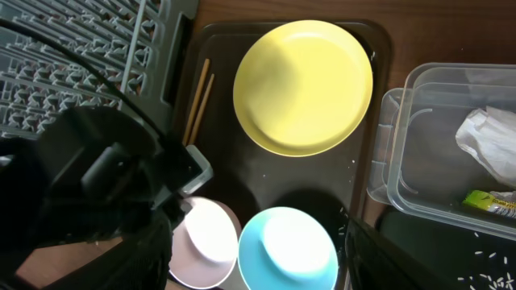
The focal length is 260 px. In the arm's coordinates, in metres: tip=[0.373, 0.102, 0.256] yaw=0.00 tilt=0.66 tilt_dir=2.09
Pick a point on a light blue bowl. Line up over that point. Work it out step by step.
Light blue bowl: pixel (264, 277)
Spot straight below the gripper: (329, 196)
Gap right in the image ≈ -0.082 m
Gap up in the image ≈ -0.104 m
Image right, in the arm's axes = (cos(yaw), sin(yaw)) = (cos(0.00), sin(0.00)) = (1.000, 0.000)
Image up, in the arm's axes = (-sin(yaw), cos(yaw)) = (0.000, 1.000)
Move = gap right × image right + gap up × image up = -0.082 × (1.000, 0.000) + (-0.104) × (0.000, 1.000) = (-0.082, -0.104) m
New position = tip + move = (0.373, 0.102) + (-0.082, -0.104) = (0.291, -0.002) m
Distance to move = √((-0.082)² + (-0.104)²) = 0.132 m
Lined up before moving (within 0.02 m)? 0.132 ≥ 0.02, so no
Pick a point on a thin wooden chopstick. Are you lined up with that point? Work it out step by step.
Thin wooden chopstick: pixel (206, 60)
Spot straight below the gripper: (329, 196)
Gap right in the image ≈ -0.184 m
Gap up in the image ≈ 0.210 m
Image right, in the arm's axes = (cos(yaw), sin(yaw)) = (cos(0.00), sin(0.00)) = (1.000, 0.000)
Image up, in the arm's axes = (-sin(yaw), cos(yaw)) = (0.000, 1.000)
Move = gap right × image right + gap up × image up = -0.184 × (1.000, 0.000) + 0.210 × (0.000, 1.000) = (-0.184, 0.210) m
New position = tip + move = (0.373, 0.102) + (-0.184, 0.210) = (0.189, 0.312) m
Distance to move = √((-0.184)² + 0.210²) = 0.279 m
Lined up (within 0.02 m)? 0.279 ≥ 0.02, so no
